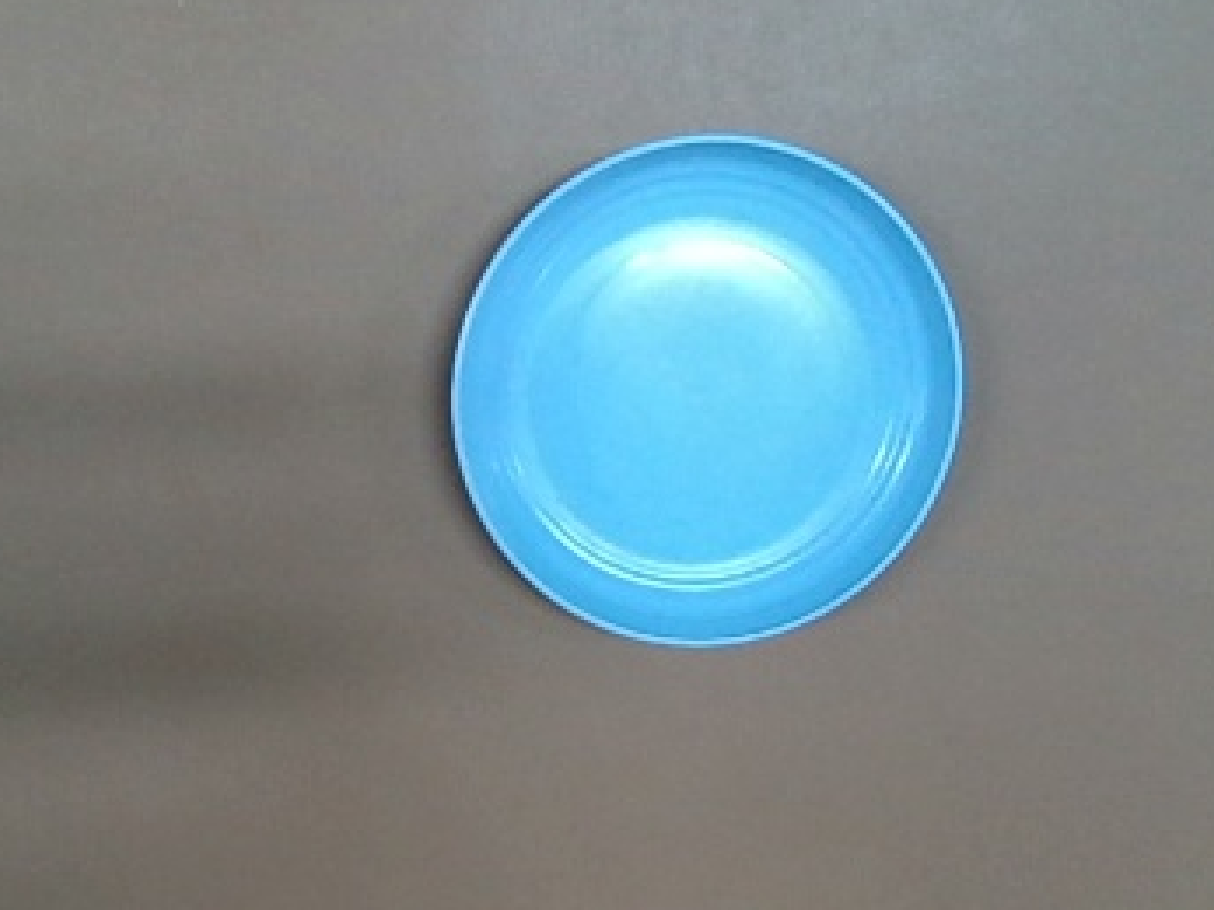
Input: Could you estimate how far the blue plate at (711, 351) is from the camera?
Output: It's 0.537 m away.
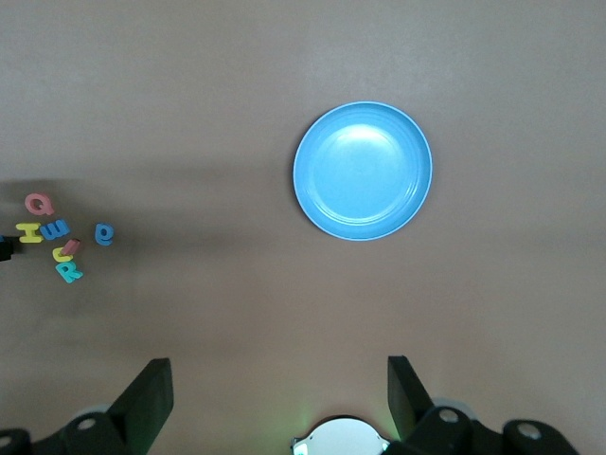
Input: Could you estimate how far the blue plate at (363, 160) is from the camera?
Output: It's 0.533 m away.
